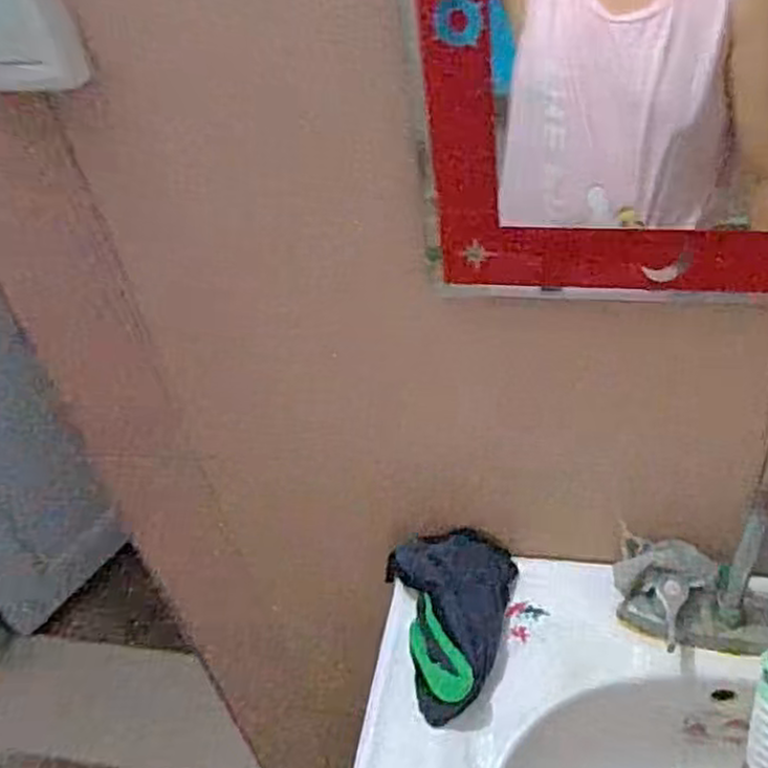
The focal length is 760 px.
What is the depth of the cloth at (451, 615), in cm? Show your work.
Edge pixels: (446, 531), (446, 726)
Actual size ~ 17.9 cm
Apparent size = 726 - 531 = 195 px
Distance from the camera = focal length * actual size / apparent size = 760 * 17.9 / 195 = 69.8 cm
